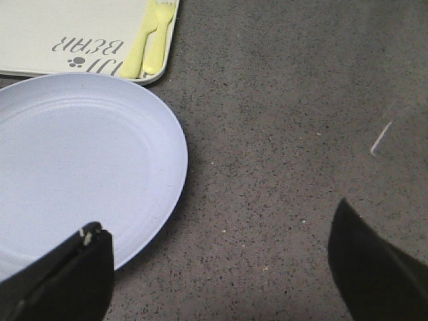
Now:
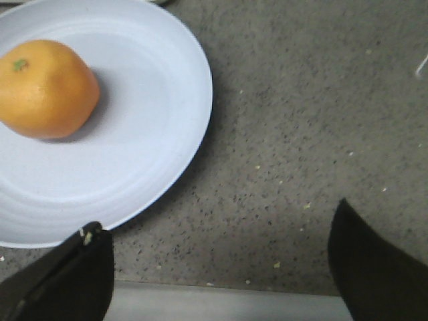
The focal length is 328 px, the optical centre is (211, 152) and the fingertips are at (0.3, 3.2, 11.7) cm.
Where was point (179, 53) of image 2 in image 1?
[160, 127]
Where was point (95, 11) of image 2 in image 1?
[90, 88]
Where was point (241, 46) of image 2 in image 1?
[214, 124]
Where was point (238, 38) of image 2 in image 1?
[212, 117]
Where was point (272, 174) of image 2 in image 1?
[236, 238]
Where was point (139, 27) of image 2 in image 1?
[127, 103]
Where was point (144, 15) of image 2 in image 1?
[132, 93]
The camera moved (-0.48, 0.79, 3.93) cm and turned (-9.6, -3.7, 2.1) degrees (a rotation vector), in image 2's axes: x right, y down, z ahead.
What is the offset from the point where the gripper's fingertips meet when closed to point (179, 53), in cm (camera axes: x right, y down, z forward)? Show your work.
Match in image 1: (160, 127)
Lens distortion: small, but the point shifts too little to triangulate reliably
Depth: about 27.9 cm
Right of the camera = (x - centre x) * depth / focal length = (179 - 211) * 27.9 / 328 = -2.7 cm
Down from the camera = (y - centre y) * depth / focal length = (53 - 152) * 27.9 / 328 = -8.4 cm
Offset = (right, down, depth) - fingertips = (-2.7, -8.4, 27.9) - (0.3, 3.2, 11.7) = (-3.0, -11.6, 16.2) cm
If I closed now, would that point be between the fingertips? no
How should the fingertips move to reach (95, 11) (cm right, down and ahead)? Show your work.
Match in image 1: (90, 88)
Lens distortion: small
Corrected for the turn = (90, 88) rotated by (9.6, 3.7, -2.1) degrees = (105, 35)
Disparity in y = 35 - 11 = 24 px
Pixels from centre = 35 - 152 = -117 px
Depth = (focal length * move down - pixels from centre * move ahead) / disparity = (328 * 0.79 - (-117) * 3.93) / 24 = (259.12 - (-459.81)) / 24 = 718.93 / 24 = 30.0 cm
Right of the camera: about -10.5 cm
Down from the camera: about -12.7 cm
Offset = (right, down, depth) - fingertips = (-10.5, -12.7, 30.0) - (0.3, 3.2, 11.7) = (-10.8, -15.9, 18.3) cm
If I closed now, would that point be between the fingertips? no
